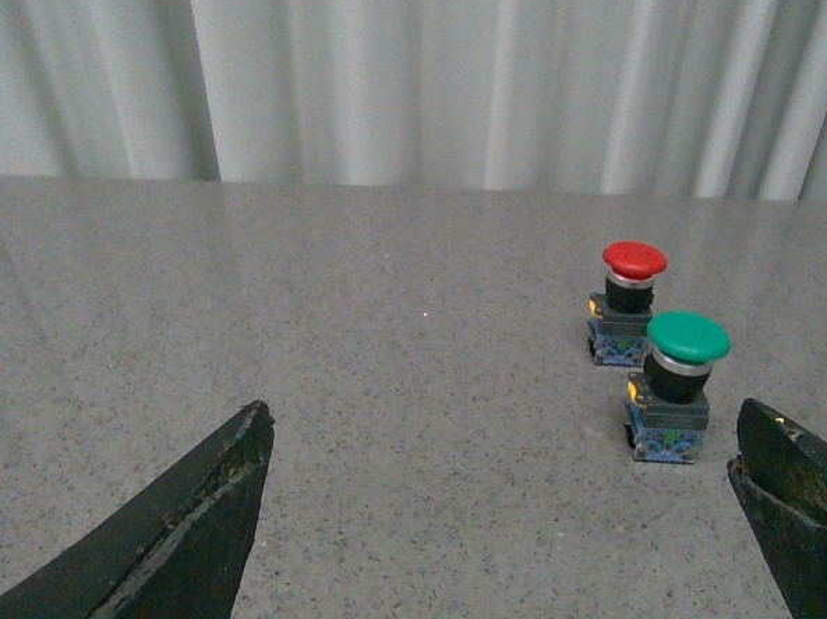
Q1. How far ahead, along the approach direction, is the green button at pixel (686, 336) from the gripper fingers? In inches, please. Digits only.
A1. 5.4

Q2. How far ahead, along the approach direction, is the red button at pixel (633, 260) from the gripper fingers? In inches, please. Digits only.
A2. 8.9

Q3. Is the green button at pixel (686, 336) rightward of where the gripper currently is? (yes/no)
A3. Yes

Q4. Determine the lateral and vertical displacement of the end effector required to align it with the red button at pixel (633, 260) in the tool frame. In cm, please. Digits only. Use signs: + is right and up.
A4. [10.6, -8.3]

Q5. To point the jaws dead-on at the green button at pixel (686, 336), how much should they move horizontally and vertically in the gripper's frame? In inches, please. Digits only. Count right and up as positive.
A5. [4.1, -3.1]

